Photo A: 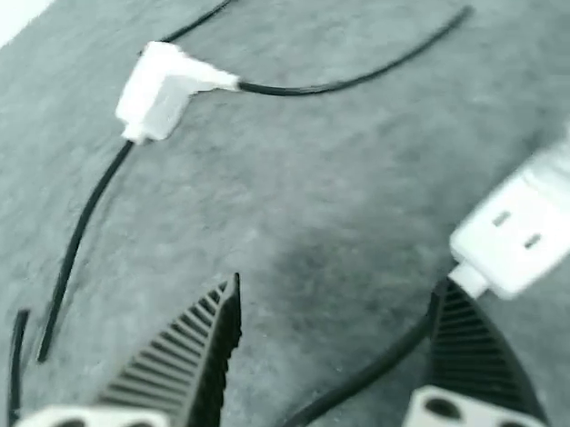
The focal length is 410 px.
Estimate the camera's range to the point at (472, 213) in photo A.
about 5.8in
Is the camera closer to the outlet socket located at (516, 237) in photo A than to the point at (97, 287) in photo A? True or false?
true
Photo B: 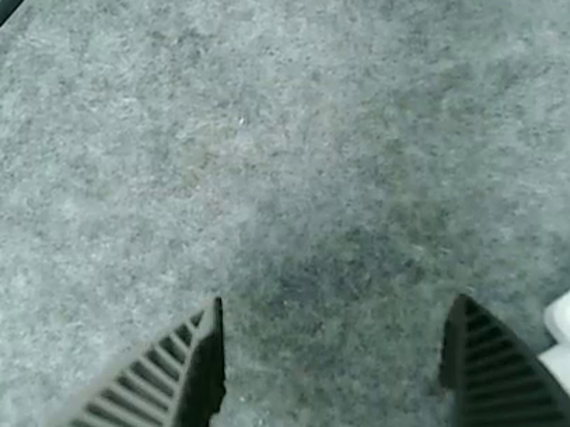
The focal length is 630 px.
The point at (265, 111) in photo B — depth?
about 6.6in
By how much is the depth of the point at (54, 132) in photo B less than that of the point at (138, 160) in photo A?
1.6in
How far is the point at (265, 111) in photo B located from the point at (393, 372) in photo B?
about 2.9in
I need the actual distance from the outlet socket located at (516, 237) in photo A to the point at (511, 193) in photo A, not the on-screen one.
about 0.6in
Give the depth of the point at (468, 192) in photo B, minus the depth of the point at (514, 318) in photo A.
1.0in
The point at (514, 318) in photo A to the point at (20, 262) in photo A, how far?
about 9.7in
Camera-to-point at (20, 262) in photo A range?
about 9.2in
